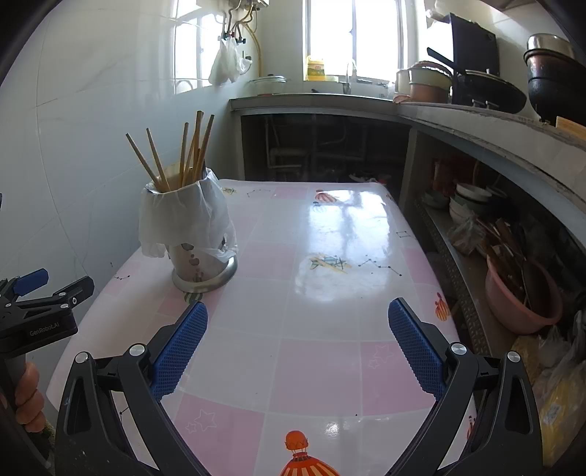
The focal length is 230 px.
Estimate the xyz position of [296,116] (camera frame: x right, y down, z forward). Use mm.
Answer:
(-15, -738, 1188)

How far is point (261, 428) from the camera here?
164 mm

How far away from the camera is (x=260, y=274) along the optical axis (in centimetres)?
35.5

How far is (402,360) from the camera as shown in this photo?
222 mm

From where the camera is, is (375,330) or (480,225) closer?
(375,330)

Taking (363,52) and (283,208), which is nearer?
(283,208)

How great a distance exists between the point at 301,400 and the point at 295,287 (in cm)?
16.9

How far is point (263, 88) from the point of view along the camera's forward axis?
126.7 cm

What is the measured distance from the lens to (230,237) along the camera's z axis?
13.52 inches

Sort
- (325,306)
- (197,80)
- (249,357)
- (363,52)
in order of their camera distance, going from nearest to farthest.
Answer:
(249,357) < (325,306) < (197,80) < (363,52)

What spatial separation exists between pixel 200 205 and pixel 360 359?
0.878 feet

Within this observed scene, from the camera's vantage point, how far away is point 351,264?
0.371 meters

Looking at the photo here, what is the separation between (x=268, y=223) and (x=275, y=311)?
0.235 meters

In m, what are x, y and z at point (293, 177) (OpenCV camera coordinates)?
(-0.044, -0.520, 1.791)

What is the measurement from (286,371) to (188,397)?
118 mm

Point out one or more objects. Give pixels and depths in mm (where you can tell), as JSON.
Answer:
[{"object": "pink-and-white table", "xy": [330, 293], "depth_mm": 321}, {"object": "pink basin", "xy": [520, 297]}, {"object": "steel utensil holder", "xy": [200, 264], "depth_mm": 303}, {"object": "kitchen counter", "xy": [440, 110], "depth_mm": 467}]

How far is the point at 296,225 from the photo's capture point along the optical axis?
1.573ft

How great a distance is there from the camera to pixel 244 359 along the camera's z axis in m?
0.233
